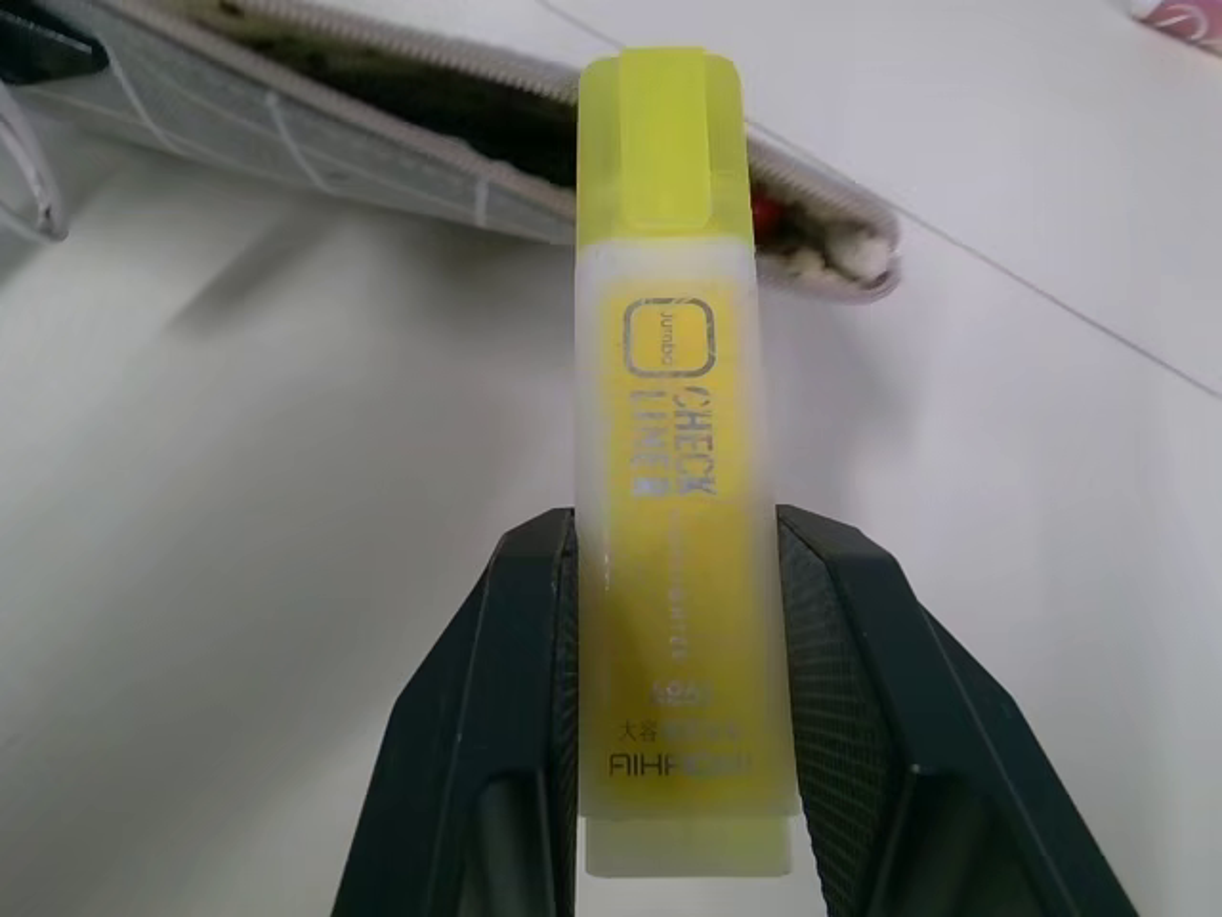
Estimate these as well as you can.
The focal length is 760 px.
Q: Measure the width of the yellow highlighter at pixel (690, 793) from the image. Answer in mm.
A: 23
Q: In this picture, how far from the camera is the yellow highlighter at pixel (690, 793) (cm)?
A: 8.1
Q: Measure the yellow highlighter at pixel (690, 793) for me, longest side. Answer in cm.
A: 10.9
